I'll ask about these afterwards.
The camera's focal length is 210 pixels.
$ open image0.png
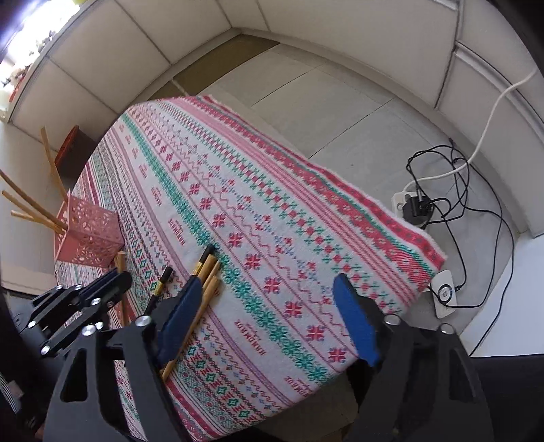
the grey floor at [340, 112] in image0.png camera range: 0.506 m.
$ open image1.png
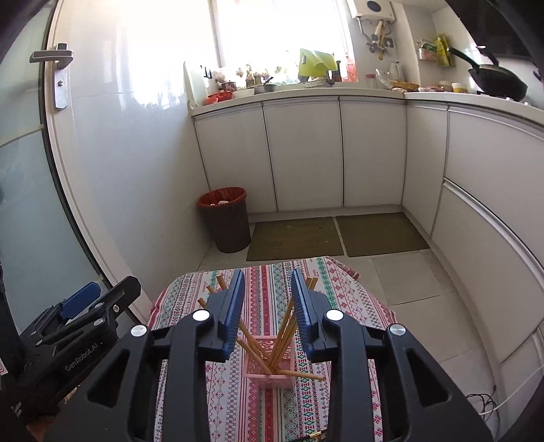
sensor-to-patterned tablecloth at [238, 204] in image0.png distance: 0.210 m.
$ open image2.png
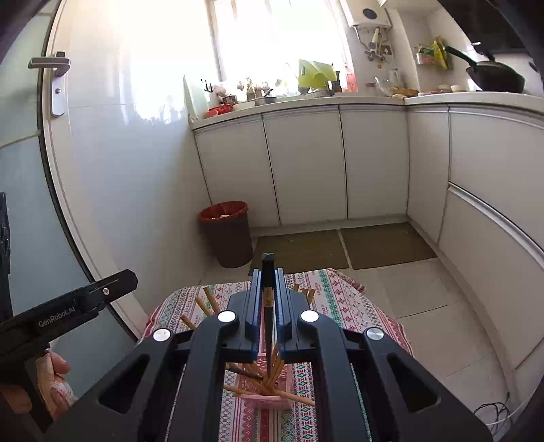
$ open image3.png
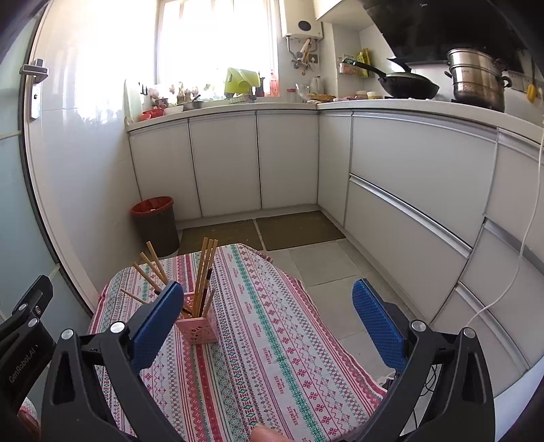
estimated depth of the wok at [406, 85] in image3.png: 0.634 m.
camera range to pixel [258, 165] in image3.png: 1.270 m.
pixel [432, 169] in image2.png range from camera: 0.740 m.
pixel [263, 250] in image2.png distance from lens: 1.200 m.
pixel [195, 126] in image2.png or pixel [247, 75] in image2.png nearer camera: Pixel [195, 126] in image2.png.
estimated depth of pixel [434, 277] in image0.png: 0.320 m.
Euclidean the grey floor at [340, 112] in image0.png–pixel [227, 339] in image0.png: 0.590 m.
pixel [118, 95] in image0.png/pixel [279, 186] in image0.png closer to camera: Pixel [279, 186] in image0.png.
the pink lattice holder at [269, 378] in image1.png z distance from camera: 0.245 m.
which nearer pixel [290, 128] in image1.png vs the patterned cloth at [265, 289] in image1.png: The patterned cloth at [265, 289] in image1.png.
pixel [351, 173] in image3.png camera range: 0.970 m.
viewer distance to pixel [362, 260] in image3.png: 1.017 m.
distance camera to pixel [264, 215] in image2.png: 1.245 m.
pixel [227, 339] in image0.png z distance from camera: 0.177 m.
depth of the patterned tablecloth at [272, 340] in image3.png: 0.400 m.
